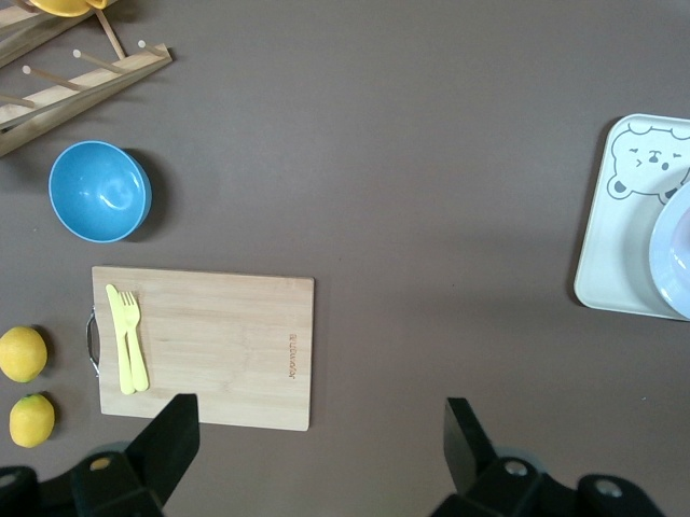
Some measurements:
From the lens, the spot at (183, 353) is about 628 millimetres away.
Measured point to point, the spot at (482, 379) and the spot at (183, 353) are 451 millimetres apart.
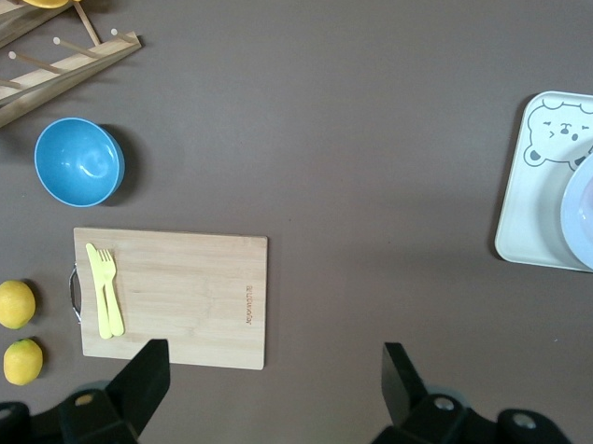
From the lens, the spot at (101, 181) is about 590 millimetres away.
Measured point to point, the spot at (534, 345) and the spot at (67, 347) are 833 millimetres apart.
